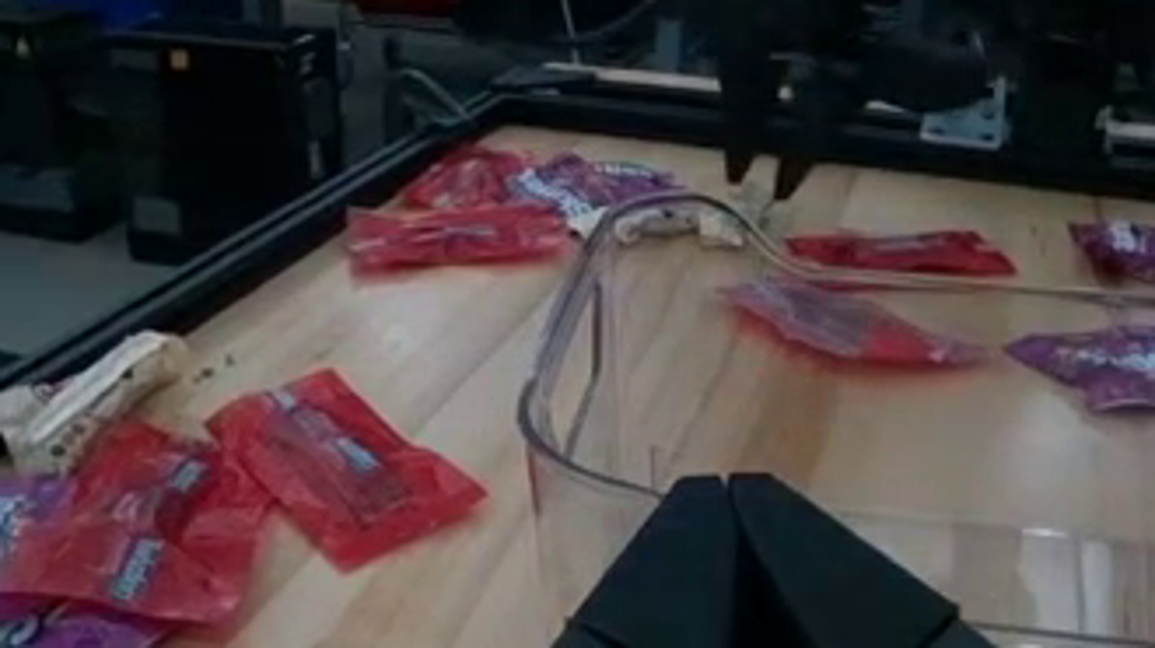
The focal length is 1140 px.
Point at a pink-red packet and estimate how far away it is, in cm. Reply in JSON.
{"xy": [824, 320], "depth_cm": 51.1}
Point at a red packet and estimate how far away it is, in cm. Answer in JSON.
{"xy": [372, 488], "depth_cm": 37.8}
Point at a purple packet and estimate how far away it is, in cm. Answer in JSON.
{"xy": [1142, 253], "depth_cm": 56.9}
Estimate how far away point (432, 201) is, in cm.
63.2
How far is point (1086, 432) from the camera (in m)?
0.435
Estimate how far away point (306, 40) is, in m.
2.449
